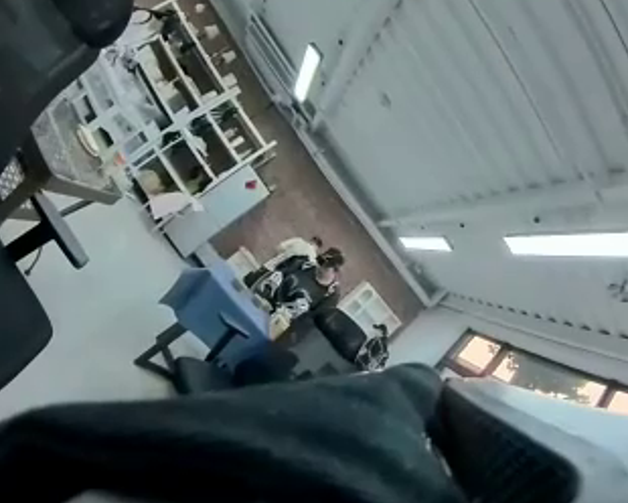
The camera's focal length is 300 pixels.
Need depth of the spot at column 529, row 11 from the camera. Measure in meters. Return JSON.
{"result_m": 1.16}
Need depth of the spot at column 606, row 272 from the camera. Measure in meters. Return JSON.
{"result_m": 1.78}
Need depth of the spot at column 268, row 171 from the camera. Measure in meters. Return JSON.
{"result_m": 5.00}
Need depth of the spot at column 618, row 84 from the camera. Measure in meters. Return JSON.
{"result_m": 0.94}
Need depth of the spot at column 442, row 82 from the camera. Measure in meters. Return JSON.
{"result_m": 2.21}
